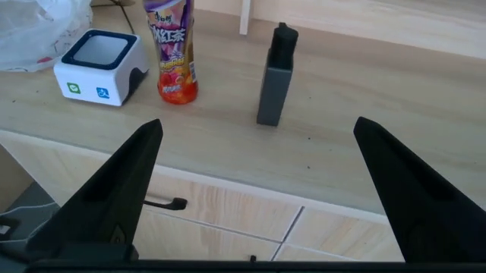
What sign is the white scanner box at [100, 67]'s horizontal offset from centre if rightward counts as positive, positive or negative?
negative
If the iced-tea bottle at [173, 49] were pushed sideways until it fit snugly against the dark grey pump bottle at [275, 78], which way would it travel in the photo, left or right?
right
Scanning the image column by column from left to right, which do you reach first, the iced-tea bottle at [173, 49] or the dark grey pump bottle at [275, 78]?
the iced-tea bottle
